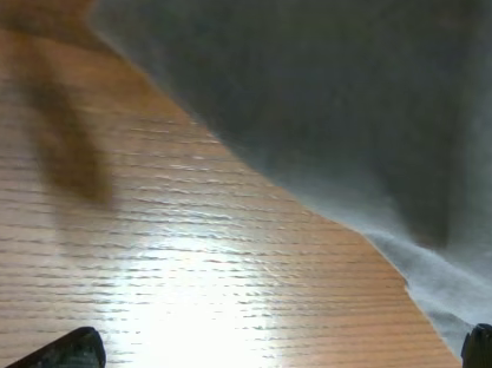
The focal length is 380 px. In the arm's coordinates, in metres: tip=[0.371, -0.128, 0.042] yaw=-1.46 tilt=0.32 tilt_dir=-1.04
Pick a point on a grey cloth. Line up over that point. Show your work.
Grey cloth: at (448, 116)
Going straight down, the gripper lands at: (241, 256)
Offset right in the image ~ 0.082 m
Offset up in the image ~ 0.050 m
Image right, in the arm's axes = (cos(yaw), sin(yaw)) = (cos(-1.46), sin(-1.46)) = (0.111, -0.994)
Image up, in the arm's axes = (-sin(yaw), cos(yaw)) = (0.994, 0.111)
Move = offset right * image right + offset up * image up = 0.082 * (0.111, -0.994) + 0.050 * (0.994, 0.111) = (0.059, -0.076) m
Target = tip + move = (0.371, -0.128) + (0.059, -0.076) = (0.430, -0.204) m
Length of the move = sqrt(0.059**2 + (-0.076)**2) = 0.096 m
Already lined up (within 0.02 m)? 0.096 >= 0.02, so no
